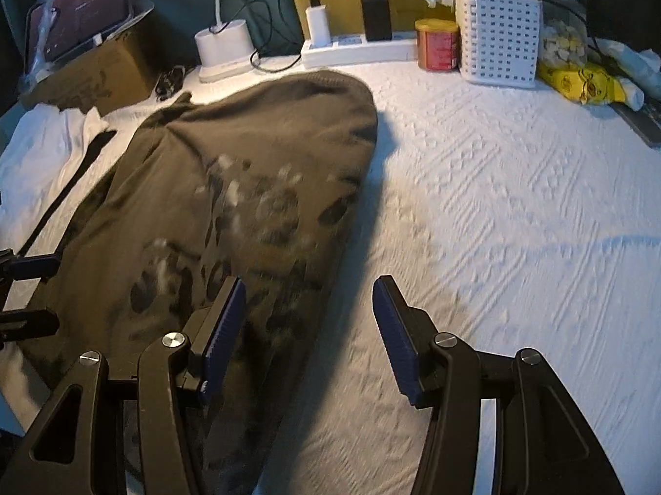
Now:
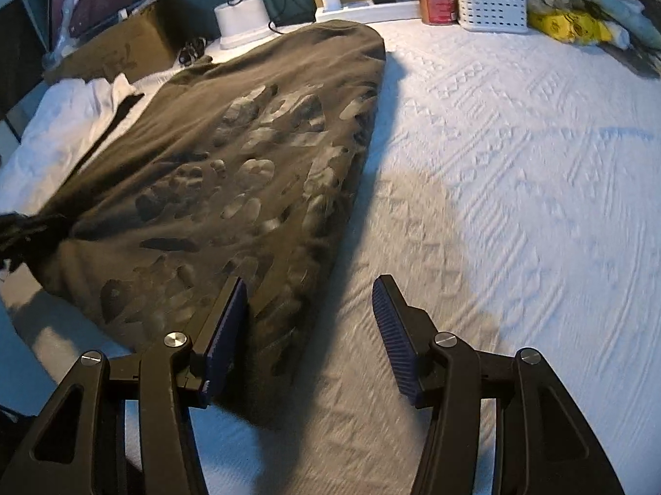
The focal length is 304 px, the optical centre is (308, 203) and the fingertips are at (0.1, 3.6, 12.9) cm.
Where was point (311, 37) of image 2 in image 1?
[296, 90]
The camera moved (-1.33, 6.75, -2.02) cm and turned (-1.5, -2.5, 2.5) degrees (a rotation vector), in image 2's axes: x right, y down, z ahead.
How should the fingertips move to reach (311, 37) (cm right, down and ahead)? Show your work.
Match in image 1: (296, 90)
Lens distortion: too large to triangulate
Depth by eye ≈ 29.0 cm
Right of the camera ≈ 0.3 cm
Down from the camera ≈ -17.7 cm
Offset = (right, down, depth) - fingertips = (0.3, -17.7, 29.0) - (0.1, 3.6, 12.9) = (0.2, -21.3, 16.1) cm
Between the fingers? no
